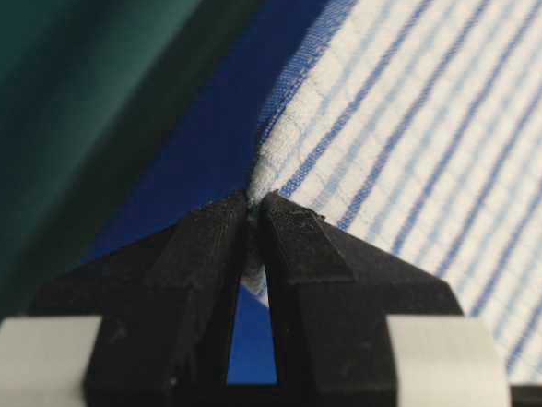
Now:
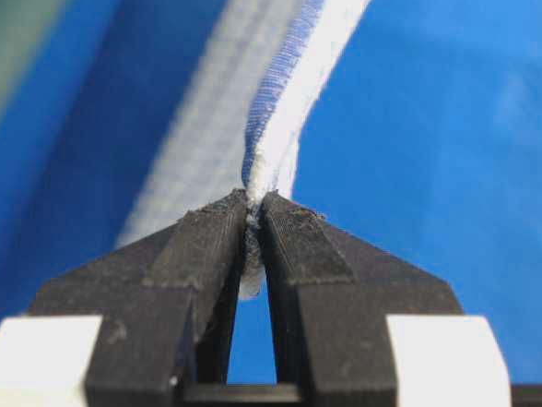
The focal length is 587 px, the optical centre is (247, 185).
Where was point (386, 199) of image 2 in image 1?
out of view
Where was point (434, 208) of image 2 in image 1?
out of view
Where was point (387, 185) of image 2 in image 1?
out of view
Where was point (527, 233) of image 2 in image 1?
out of view
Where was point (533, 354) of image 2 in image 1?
out of view
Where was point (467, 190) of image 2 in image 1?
out of view
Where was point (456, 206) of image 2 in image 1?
out of view
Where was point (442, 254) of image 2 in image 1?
out of view
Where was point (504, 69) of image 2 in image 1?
out of view
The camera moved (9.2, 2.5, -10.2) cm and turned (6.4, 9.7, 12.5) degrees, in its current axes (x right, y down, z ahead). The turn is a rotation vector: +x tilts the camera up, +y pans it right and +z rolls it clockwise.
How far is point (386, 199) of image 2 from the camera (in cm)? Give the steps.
In image 1: out of view, so can't triangulate
Estimated depth: about 33.2 cm
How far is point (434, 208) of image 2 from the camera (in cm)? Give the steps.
In image 1: out of view, so can't triangulate
Estimated depth: about 32.7 cm
